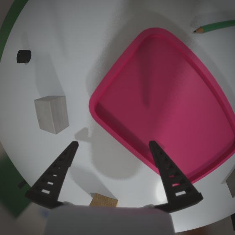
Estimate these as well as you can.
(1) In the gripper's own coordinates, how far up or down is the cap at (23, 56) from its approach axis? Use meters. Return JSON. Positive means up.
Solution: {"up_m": 0.113}
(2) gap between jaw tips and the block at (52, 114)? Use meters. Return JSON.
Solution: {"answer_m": 0.084}
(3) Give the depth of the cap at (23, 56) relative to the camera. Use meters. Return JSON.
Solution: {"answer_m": 0.121}
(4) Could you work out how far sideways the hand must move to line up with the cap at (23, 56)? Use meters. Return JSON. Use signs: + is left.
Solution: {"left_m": 0.163}
